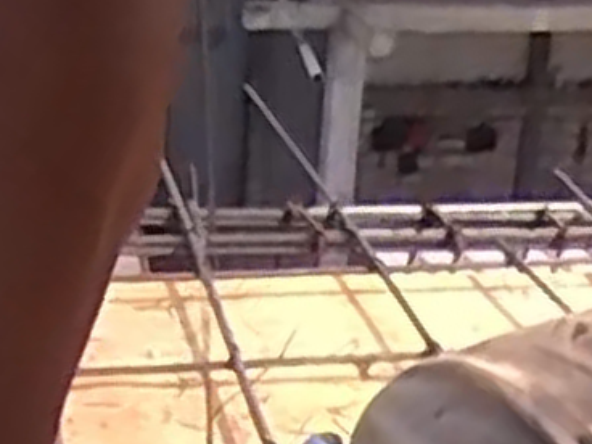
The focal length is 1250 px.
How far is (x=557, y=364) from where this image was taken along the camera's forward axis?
600mm

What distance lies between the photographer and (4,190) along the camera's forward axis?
0.880ft

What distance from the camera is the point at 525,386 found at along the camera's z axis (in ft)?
1.961

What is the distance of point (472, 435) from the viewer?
0.612m

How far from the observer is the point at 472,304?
1089 millimetres

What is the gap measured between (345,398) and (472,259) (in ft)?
0.868

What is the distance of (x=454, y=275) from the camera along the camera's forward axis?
3.632 feet

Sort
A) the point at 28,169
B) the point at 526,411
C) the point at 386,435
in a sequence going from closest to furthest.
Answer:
the point at 28,169 → the point at 526,411 → the point at 386,435

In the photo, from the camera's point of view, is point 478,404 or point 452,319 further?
point 452,319

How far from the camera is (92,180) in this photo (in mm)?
278

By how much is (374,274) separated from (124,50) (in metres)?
0.785

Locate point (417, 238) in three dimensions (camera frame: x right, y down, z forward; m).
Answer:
(0.109, 0.015, 1.146)

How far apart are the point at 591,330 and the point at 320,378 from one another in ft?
1.068

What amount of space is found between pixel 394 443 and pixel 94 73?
0.406 m

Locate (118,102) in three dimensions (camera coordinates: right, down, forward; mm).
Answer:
(-41, -27, 283)

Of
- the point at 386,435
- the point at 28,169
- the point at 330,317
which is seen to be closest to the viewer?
the point at 28,169

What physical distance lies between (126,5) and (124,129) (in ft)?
0.097

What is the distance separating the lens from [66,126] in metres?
0.276

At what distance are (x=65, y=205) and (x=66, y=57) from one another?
0.034 m

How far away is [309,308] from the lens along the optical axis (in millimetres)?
1034

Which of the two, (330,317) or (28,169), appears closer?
(28,169)

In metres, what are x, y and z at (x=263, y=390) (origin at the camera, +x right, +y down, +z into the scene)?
(-0.023, 0.116, 0.871)
